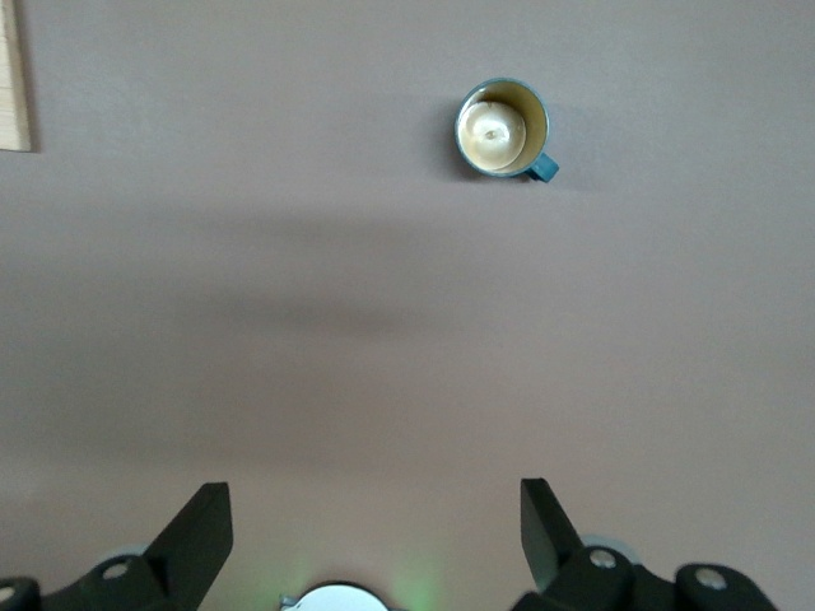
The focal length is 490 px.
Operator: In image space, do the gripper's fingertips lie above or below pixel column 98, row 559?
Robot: In the photo, the gripper's fingertips are above pixel column 98, row 559.
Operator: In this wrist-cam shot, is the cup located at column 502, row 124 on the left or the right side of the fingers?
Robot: My answer: right.
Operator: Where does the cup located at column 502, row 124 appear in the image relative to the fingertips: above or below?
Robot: In the image, the cup located at column 502, row 124 is above the fingertips.
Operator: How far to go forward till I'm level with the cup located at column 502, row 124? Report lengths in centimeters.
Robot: 37.9cm along the approach axis.
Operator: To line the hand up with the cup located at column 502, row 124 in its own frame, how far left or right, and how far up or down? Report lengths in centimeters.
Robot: It's 11.1cm to the right and 21.0cm up in the gripper's frame.
